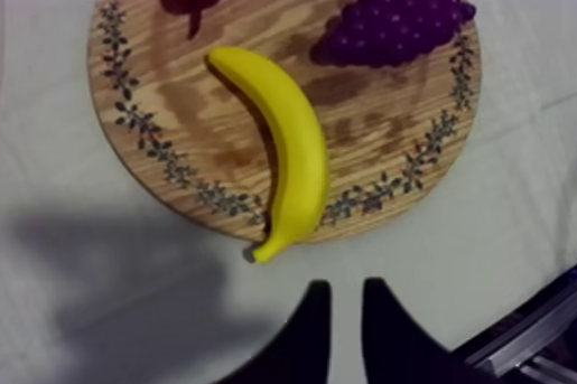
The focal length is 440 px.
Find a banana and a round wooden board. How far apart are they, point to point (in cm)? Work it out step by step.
Banana: at (248, 69), depth ~ 29.2 cm
Round wooden board: at (187, 133), depth ~ 30.3 cm
Offset in the image plane ~ 6.4 cm
Depth offset = 30.3 - 29.2 = 1.1 cm
Total distance = sqrt(offset in the image plane**2 + depth offset**2) = sqrt(6.4**2 + 1.1**2) = 6.5 cm
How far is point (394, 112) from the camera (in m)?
0.357
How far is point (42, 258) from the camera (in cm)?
27.3
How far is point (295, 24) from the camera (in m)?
0.335
